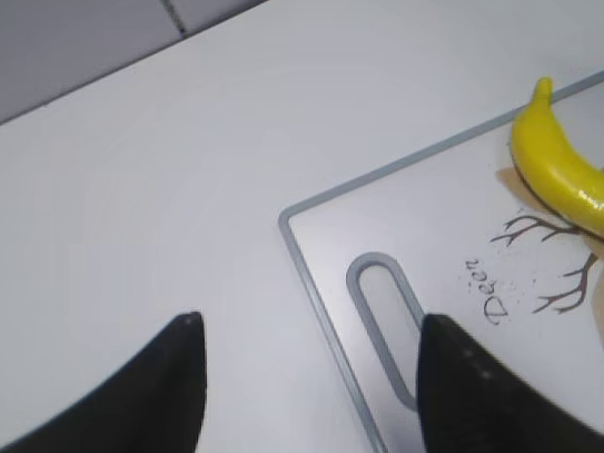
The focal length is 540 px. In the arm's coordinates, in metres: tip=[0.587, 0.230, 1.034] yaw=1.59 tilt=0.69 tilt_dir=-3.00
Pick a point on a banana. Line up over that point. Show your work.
Banana: at (593, 200)
Going straight down, the gripper lands at: (342, 382)
Offset right in the picture ≈ 0.158 m
Offset up in the picture ≈ 0.109 m
Picture right, in the arm's axes = (cos(yaw), sin(yaw)) = (cos(1.59), sin(1.59)) = (-0.019, 1.000)
Picture up, in the arm's axes = (-sin(yaw), cos(yaw)) = (-1.000, -0.019)
Move = offset right * picture right + offset up * picture up = 0.158 * (-0.019, 1.000) + 0.109 * (-1.000, -0.019) = (-0.112, 0.156) m
Goal = tip + move = (0.587, 0.230) + (-0.112, 0.156) = (0.475, 0.386) m
Length of the move = sqrt((-0.112)^2 + 0.156^2) = 0.192 m
Lined up before the move (within 0.02 m)? 0.192 >= 0.02, so no
